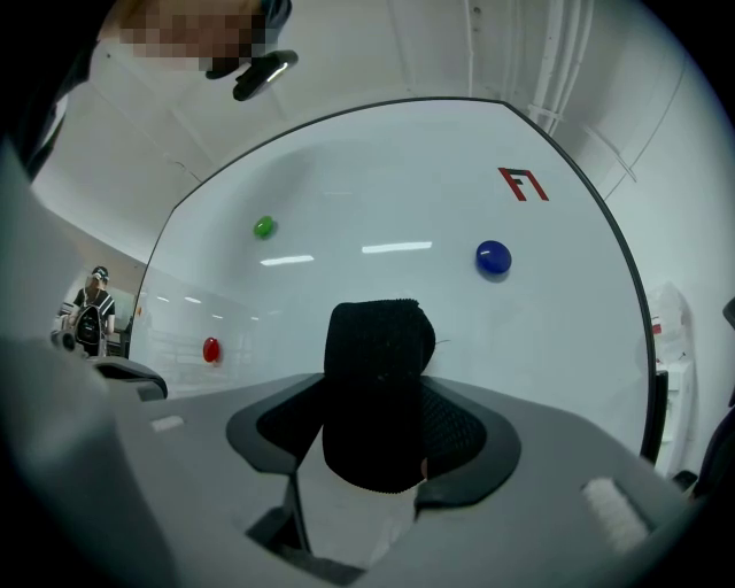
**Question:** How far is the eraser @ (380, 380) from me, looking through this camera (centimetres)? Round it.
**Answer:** About 8 centimetres from the camera.

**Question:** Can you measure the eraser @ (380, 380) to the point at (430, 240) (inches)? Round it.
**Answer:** I get 5 inches.

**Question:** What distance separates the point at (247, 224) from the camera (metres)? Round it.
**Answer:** 0.22 metres or so.

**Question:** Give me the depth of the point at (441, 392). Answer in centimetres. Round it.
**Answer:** Roughly 7 centimetres.

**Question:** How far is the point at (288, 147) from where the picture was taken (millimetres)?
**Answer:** Estimated at 282 millimetres.

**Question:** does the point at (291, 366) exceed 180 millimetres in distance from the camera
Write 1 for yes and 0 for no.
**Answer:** 0

